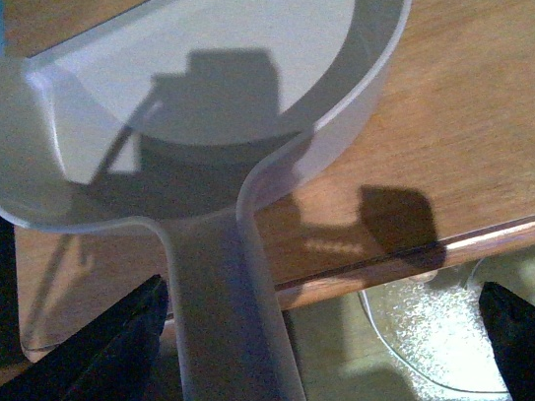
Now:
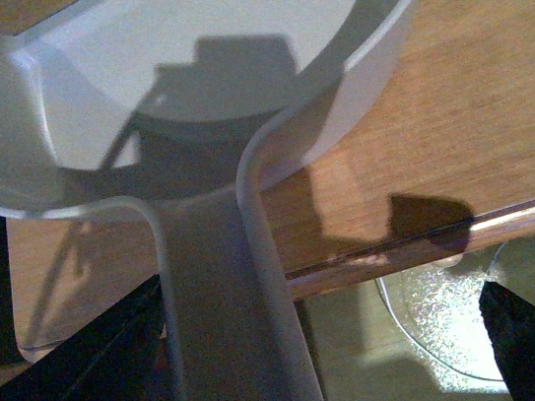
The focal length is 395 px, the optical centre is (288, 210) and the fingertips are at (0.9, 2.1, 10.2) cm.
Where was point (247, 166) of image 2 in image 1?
[246, 194]
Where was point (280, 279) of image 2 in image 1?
[271, 293]
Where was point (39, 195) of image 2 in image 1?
[50, 207]
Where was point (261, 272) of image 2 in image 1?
[256, 287]
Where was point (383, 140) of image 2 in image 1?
[363, 170]
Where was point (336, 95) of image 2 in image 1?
[320, 137]
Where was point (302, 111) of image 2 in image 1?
[294, 150]
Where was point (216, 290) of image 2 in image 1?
[217, 303]
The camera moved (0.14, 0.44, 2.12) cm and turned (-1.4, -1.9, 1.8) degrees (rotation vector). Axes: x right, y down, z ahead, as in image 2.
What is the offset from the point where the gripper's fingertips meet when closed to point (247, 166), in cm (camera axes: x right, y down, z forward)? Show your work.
Same point in image 1: (246, 194)
Lens distortion: small
Corrected for the turn = (246, 194) rotated by (1.4, 1.9, -1.8) degrees = (259, 186)
Parallax in y = 186 - 166 = 20 px
Pixels from centre = 186 - 210 = -24 px
Depth = (focal length · move down - pixels from centre · move ahead) / parallax = (395 · 0.44 - (-24) · 2.12) / 20 = (173.8 - (-50.88)) / 20 = 224.68 / 20 = 11.2 cm
Right of the camera = (x - centre x) · depth / focal length = (247 - 288) · 11.2 / 395 = -1.2 cm
Down from the camera = (y - centre y) · depth / focal length = (166 - 210) · 11.2 / 395 = -1.2 cm
Offset = (right, down, depth) - fingertips = (-1.2, -1.2, 11.2) - (0.9, 2.1, 10.2) = (-2.1, -3.3, 1.0) cm
If I closed now, would that point be between the fingertips? no
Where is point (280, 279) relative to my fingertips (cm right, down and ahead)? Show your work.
Same point in image 1: (271, 293)
Lens distortion: small
Corrected for the turn = (271, 293) rotated by (1.4, 1.9, -1.8) degrees = (287, 283)
Parallax in x = 287 - 280 = 7 px, too small to triangulate
Depth by eye ≈ 9.1 cm
Right of the camera = (x - centre x) · depth / focal length = (280 - 288) · 9.1 / 395 = -0.2 cm
Down from the camera = (y - centre y) · depth / focal length = (279 - 210) · 9.1 / 395 = 1.6 cm
Offset = (right, down, depth) - fingertips = (-0.2, 1.6, 9.1) - (0.9, 2.1, 10.2) = (-1.1, -0.5, -1.1) cm
If I closed now, would that point be between the fingertips? yes
